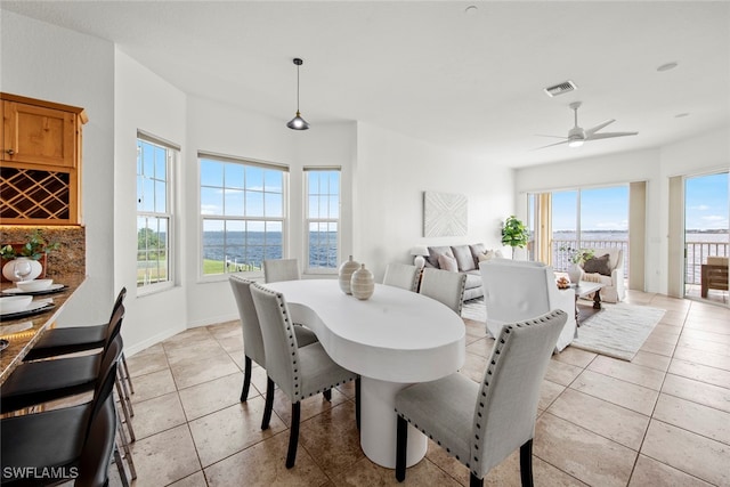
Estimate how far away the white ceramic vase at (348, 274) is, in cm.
231.2
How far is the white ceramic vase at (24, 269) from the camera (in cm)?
208.6
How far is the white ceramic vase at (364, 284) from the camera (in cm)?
212.9
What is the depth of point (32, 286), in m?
1.841
